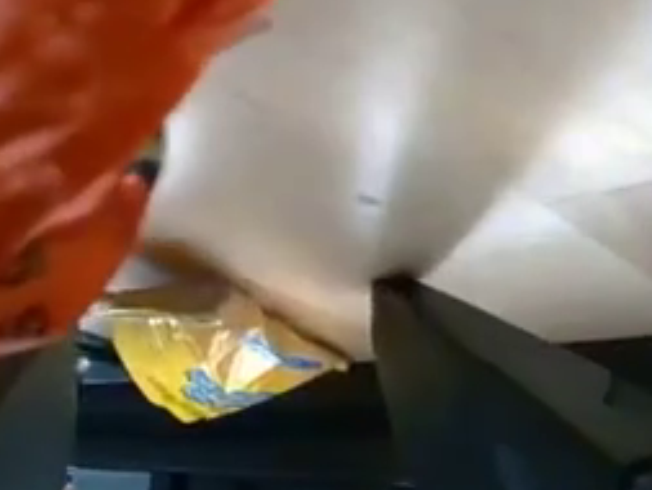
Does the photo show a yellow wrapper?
Yes.
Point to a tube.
I can't answer that: there isn't a tube in the photo.
